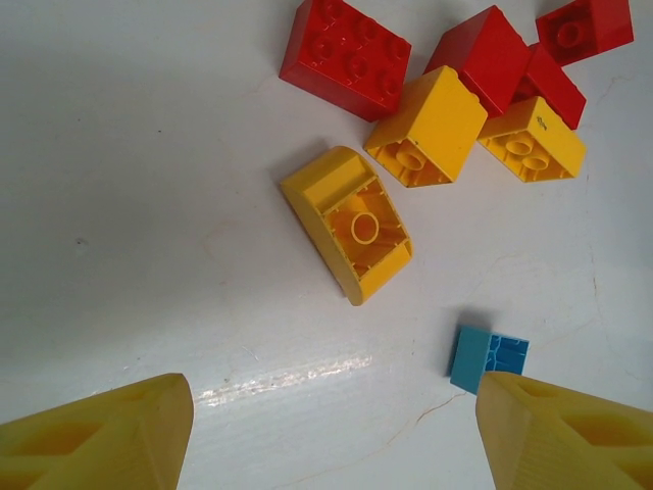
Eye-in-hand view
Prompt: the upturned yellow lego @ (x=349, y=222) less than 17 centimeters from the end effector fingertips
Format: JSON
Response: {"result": true}

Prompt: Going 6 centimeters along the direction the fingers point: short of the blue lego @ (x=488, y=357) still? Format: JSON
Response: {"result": true}

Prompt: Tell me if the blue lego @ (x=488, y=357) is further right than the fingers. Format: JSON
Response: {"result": true}

